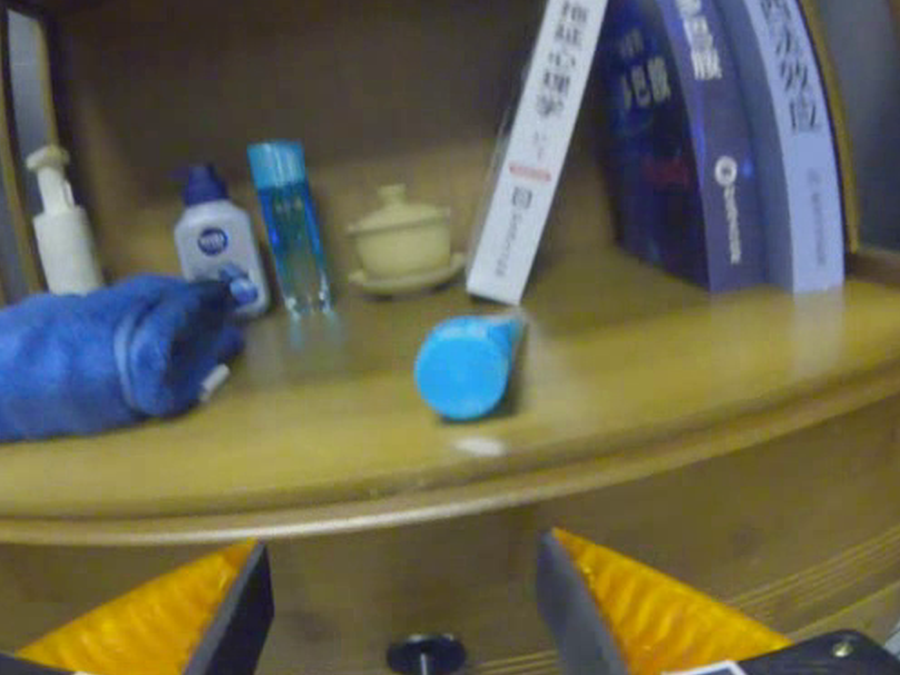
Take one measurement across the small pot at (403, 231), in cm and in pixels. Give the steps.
Actual size ≈ 6.6 cm
Opposite edges: (352, 237), (449, 224)
Size in pixels = √((449 - 352)² + (237 - 224)²) = 98 px
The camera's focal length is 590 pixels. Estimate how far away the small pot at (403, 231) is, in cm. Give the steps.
Distance from the camera = focal length × actual size / size in pixels = 590 × 6.6 / 98 = 39.7 cm
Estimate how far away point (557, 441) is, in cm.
16.8
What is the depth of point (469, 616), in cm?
16.4
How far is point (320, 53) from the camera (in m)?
0.454
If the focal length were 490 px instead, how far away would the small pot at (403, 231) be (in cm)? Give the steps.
Distance from the camera = focal length × actual size / size in pixels = 490 × 6.6 / 98 = 33.0 cm
